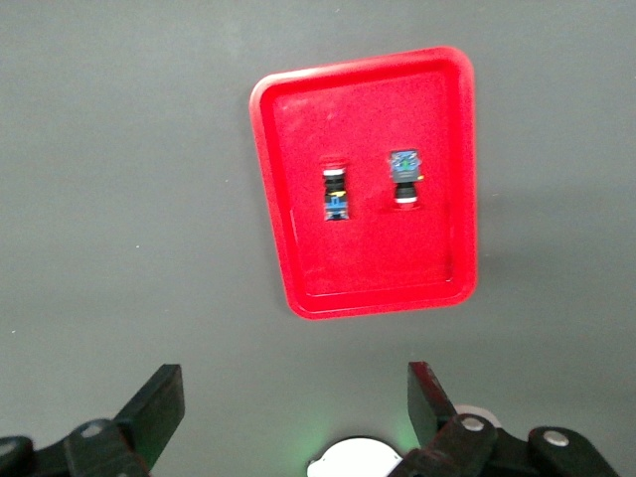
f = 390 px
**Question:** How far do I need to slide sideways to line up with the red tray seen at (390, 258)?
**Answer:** For the red tray seen at (390, 258): 10.8 cm right.

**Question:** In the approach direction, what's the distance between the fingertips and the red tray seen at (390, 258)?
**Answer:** Still 38.8 cm.

